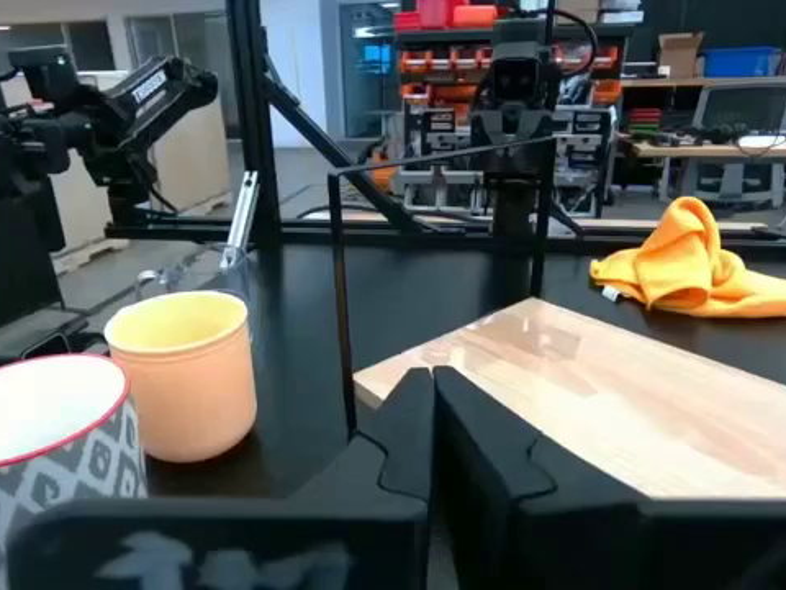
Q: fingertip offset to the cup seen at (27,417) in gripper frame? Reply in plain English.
168 millimetres left, 78 millimetres down and 106 millimetres forward from the fingertips.
